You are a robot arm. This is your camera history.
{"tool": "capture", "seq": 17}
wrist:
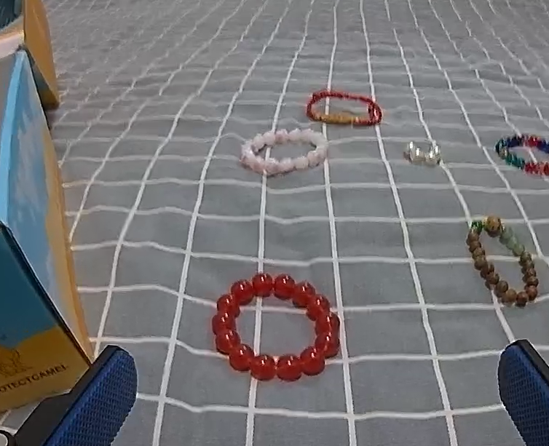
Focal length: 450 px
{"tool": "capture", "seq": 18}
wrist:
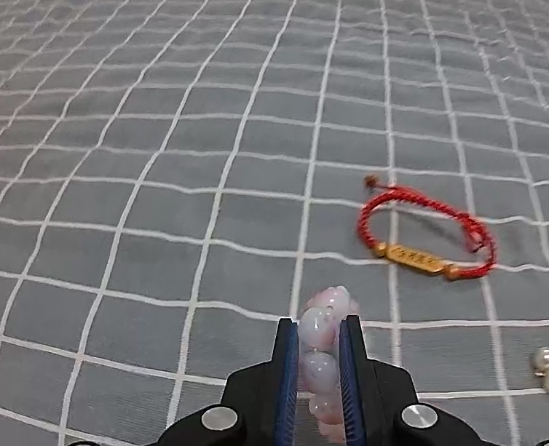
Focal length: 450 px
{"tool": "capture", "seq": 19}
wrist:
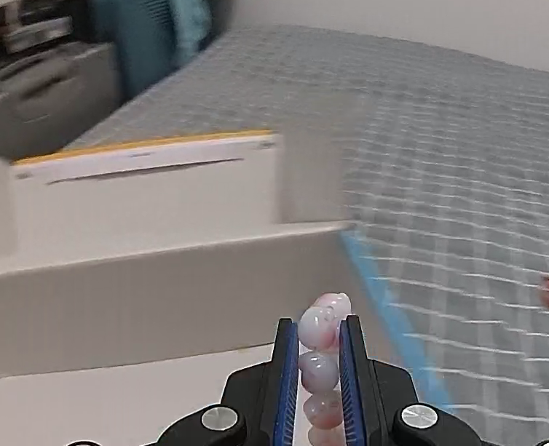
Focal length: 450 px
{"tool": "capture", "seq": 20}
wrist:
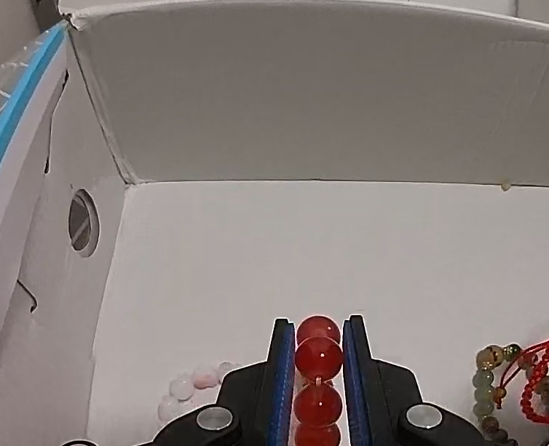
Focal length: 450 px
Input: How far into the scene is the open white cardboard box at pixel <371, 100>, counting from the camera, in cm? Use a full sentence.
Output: The distance between the camera and the open white cardboard box at pixel <371, 100> comes out to 22.0 centimetres.
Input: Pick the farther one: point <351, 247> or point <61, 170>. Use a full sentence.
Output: Between point <351, 247> and point <61, 170>, the more distant from the lens is point <351, 247>.
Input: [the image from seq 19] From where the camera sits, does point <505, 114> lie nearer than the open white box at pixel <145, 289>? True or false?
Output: False
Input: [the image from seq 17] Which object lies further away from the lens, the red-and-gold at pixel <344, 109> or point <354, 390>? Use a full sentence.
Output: Ranking the red-and-gold at pixel <344, 109> and point <354, 390> by depth, the farther comes out as the red-and-gold at pixel <344, 109>.
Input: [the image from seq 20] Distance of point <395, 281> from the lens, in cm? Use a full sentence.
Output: The camera is separated from point <395, 281> by 23.3 centimetres.
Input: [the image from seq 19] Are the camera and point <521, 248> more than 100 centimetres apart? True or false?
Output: False
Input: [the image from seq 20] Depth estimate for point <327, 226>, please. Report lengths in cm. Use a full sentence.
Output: The depth at point <327, 226> is 25.5 centimetres.
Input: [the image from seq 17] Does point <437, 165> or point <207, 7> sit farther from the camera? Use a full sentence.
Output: Of the pair point <437, 165> and point <207, 7>, the one farther out is point <207, 7>.
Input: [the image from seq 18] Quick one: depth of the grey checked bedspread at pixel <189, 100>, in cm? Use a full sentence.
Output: The grey checked bedspread at pixel <189, 100> has a depth from the camera of 32.3 centimetres.
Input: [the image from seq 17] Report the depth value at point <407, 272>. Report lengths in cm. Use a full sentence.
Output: From the lens, point <407, 272> is about 27.5 centimetres away.
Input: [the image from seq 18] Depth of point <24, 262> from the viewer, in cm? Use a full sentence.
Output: The distance between the camera and point <24, 262> comes out to 22.4 centimetres.
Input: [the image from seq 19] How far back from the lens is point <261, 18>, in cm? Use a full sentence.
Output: The camera is separated from point <261, 18> by 129.6 centimetres.
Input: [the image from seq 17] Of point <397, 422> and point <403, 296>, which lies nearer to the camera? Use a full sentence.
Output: When point <397, 422> and point <403, 296> are compared by distance to the camera, the closer is point <397, 422>.
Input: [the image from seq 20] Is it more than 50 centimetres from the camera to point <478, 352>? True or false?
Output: False
